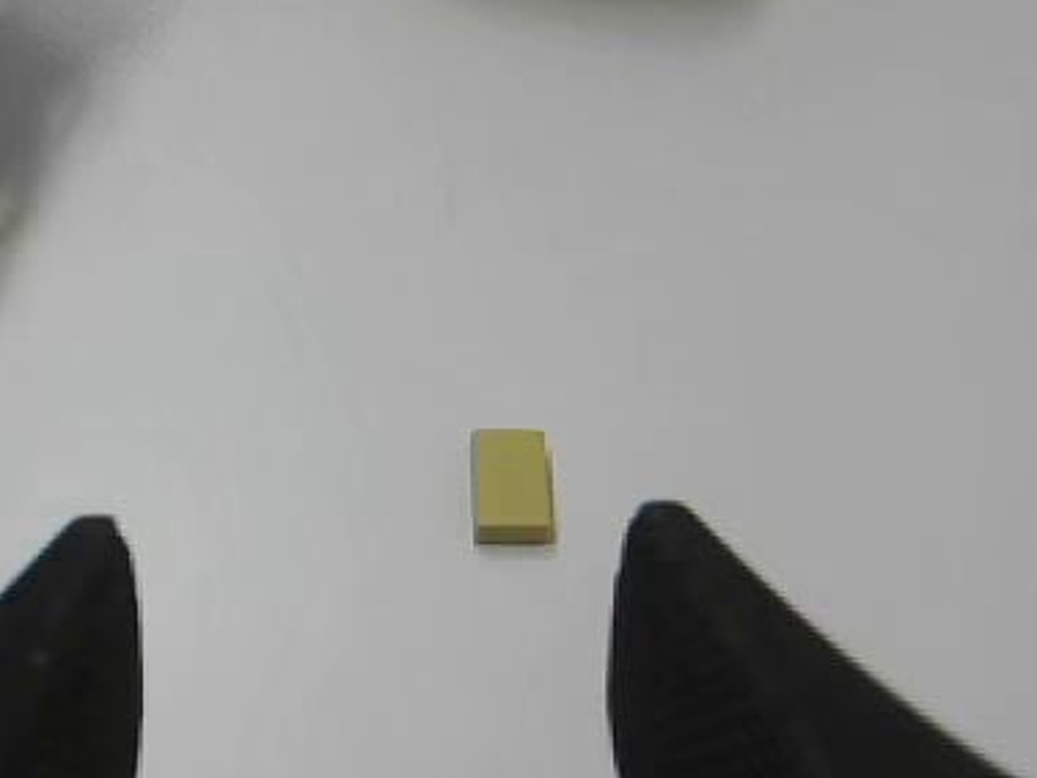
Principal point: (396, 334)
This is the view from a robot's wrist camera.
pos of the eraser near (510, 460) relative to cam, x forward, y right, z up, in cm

(38.1, 3.2, -3.6)

